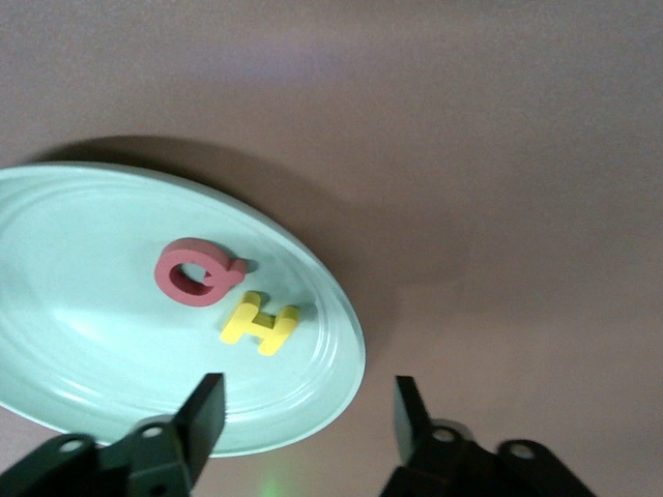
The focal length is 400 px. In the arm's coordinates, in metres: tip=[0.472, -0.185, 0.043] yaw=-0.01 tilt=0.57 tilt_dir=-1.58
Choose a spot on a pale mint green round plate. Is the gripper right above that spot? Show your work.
Pale mint green round plate: at (62, 312)
Where the gripper would land: (313, 324)
Error right in the image ≈ -0.126 m
Error up in the image ≈ 0.006 m
Image right, in the arm's axes = (cos(yaw), sin(yaw)) = (cos(-0.01), sin(-0.01)) = (1.000, -0.010)
Image up, in the arm's axes = (-sin(yaw), cos(yaw)) = (0.010, 1.000)
Move = error right · image right + error up · image up = -0.126 · (1.000, -0.010) + 0.006 · (0.010, 1.000) = (-0.126, 0.007) m
Goal = tip + move = (0.472, -0.185) + (-0.126, 0.007) = (0.346, -0.178) m
Length of the move = √((-0.126)² + 0.007²) = 0.126 m
Lined up (within 0.02 m)? 0.126 ≥ 0.02, so no
